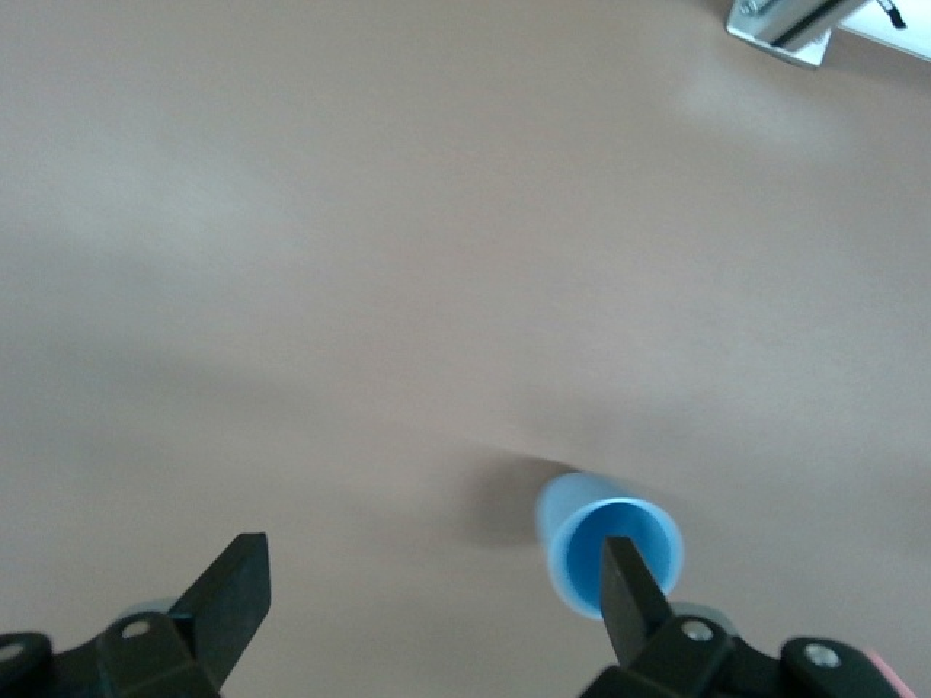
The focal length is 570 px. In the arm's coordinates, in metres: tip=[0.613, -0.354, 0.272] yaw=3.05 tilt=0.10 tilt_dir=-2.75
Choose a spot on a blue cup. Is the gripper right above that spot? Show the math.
Blue cup: at (584, 508)
Spot straight below the gripper: (425, 424)
Gap right in the image ≈ 0.092 m
Gap up in the image ≈ -0.036 m
Image right, in the arm's axes = (cos(yaw), sin(yaw)) = (cos(3.05), sin(3.05)) = (-0.996, 0.091)
Image up, in the arm's axes = (-sin(yaw), cos(yaw)) = (-0.091, -0.996)
Move = gap right × image right + gap up × image up = 0.092 × (-0.996, 0.091) + (-0.036) × (-0.091, -0.996) = (-0.088, 0.044) m
New position = tip + move = (0.613, -0.354) + (-0.088, 0.044) = (0.525, -0.310) m
Length of the move = √((-0.088)² + 0.044²) = 0.098 m
Lined up (within 0.02 m)? 0.098 ≥ 0.02, so no
